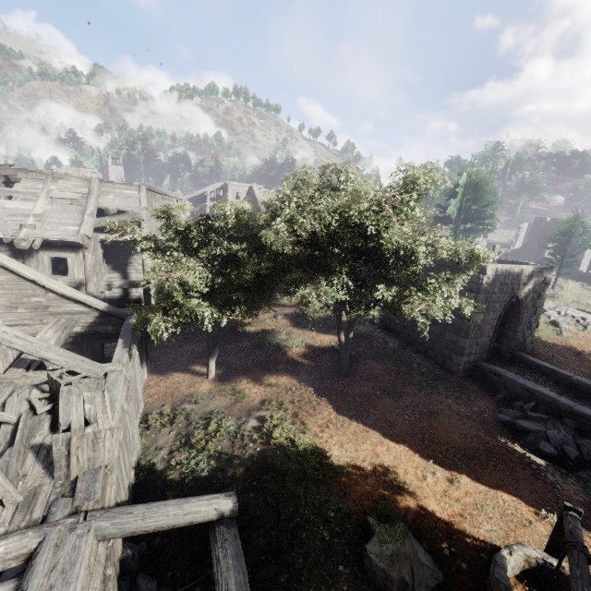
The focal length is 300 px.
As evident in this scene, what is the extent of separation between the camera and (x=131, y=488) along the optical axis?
8.38 m

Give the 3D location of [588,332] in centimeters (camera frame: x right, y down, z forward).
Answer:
(1983, 253, 1998)

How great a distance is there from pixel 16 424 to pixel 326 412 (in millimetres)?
8278

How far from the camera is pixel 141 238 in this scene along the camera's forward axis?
33.3ft

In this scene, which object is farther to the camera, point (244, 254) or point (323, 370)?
point (323, 370)

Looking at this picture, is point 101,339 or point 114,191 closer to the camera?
point 101,339

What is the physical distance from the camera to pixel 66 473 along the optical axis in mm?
5426

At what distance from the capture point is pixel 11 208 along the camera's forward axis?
1399cm

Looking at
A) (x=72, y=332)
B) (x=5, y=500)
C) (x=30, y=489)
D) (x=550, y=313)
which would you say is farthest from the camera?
(x=550, y=313)

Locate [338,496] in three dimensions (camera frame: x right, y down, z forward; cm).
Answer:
(113, 526, 774)

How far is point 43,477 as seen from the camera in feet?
17.9

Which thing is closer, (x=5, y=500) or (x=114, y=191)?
(x=5, y=500)

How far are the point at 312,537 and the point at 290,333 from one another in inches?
432

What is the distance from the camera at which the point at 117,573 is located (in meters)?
6.08

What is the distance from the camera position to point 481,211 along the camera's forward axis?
2642 cm

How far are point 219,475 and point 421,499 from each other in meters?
5.62

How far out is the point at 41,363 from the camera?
28.7 feet

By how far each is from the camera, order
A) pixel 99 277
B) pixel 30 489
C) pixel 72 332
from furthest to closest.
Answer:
pixel 99 277 → pixel 72 332 → pixel 30 489

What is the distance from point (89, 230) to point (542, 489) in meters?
19.7

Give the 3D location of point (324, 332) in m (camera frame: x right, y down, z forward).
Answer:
(1.67, 2.15, 16.97)

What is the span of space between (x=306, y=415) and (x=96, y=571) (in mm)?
6712

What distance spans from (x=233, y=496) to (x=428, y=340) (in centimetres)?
1218

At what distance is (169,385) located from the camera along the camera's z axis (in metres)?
13.4
